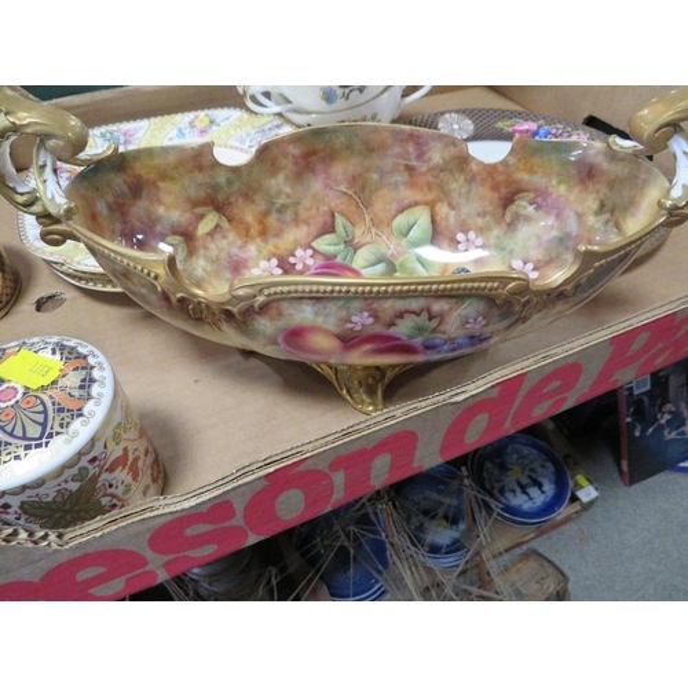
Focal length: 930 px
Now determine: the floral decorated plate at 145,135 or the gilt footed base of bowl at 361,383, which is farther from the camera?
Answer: floral decorated plate
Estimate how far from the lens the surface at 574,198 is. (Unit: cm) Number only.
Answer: 59.0
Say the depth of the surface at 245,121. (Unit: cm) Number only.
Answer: 74.2
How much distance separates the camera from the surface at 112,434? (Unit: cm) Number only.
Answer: 47.4
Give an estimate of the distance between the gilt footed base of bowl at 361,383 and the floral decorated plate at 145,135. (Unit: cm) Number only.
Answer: 31.1
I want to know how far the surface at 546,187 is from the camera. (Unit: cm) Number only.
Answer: 59.7
